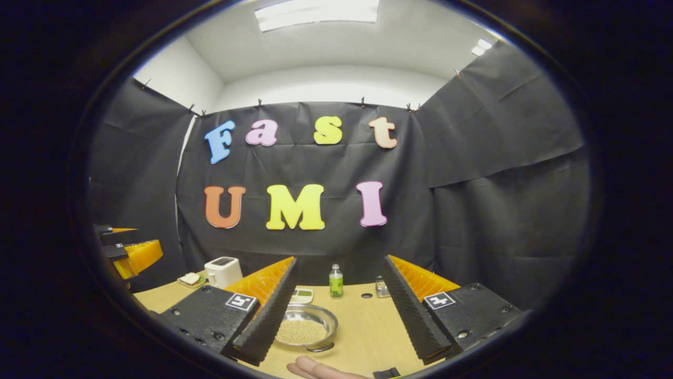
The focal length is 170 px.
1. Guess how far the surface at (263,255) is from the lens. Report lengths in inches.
about 36.1 inches
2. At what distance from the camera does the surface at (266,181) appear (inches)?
about 40.2 inches
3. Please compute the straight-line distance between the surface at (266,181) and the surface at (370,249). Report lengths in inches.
about 32.2 inches
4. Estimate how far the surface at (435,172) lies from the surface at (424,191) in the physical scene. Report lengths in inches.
about 6.4 inches
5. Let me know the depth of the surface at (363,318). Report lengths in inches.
about 19.0 inches
